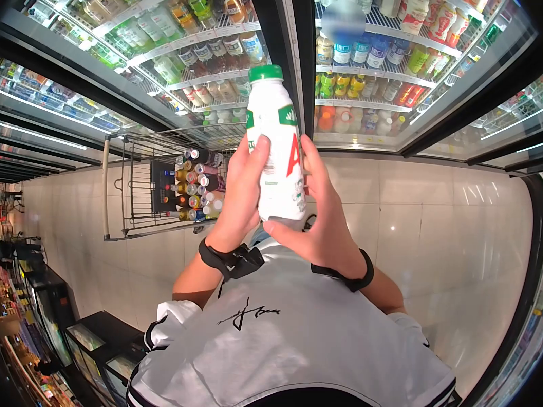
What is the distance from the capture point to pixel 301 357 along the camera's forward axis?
0.17 m

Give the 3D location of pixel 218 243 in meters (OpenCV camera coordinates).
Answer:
(-0.074, 0.056, 0.282)

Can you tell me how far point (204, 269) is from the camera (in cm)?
31.6

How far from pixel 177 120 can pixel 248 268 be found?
1.00m

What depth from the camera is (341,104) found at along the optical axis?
36.14 inches

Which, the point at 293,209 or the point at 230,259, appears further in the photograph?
the point at 230,259

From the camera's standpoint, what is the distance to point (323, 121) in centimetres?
103.6

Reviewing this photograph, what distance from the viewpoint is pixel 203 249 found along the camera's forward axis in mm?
294

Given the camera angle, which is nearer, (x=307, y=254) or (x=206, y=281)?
(x=307, y=254)

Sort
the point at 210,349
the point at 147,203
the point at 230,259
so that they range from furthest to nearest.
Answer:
1. the point at 147,203
2. the point at 230,259
3. the point at 210,349

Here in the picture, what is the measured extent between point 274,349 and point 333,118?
1092mm

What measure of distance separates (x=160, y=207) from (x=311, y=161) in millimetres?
907

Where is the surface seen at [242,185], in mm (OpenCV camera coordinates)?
(-33, -21, 234)

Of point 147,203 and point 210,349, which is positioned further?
point 147,203

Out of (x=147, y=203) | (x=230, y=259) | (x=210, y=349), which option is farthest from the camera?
(x=147, y=203)

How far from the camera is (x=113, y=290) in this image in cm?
172.3

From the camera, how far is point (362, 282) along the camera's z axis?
272 millimetres

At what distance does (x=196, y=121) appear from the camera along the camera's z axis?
1156 mm

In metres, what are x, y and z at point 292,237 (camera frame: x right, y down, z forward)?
(0.023, 0.038, 0.228)

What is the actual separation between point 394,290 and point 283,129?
0.36 m

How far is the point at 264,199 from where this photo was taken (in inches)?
10.10

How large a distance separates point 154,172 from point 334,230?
0.94 meters

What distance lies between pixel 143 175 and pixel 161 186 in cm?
11.6
